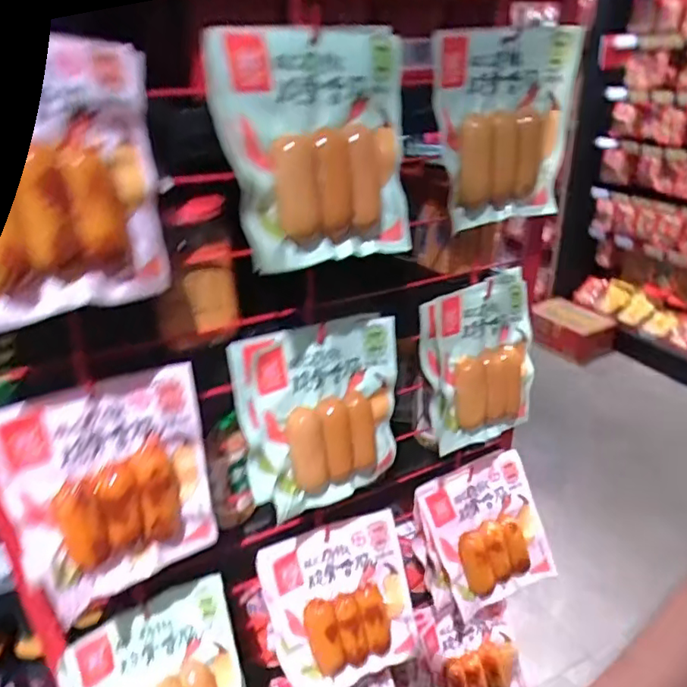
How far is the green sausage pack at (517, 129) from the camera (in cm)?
45.3
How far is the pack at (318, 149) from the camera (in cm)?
35.8
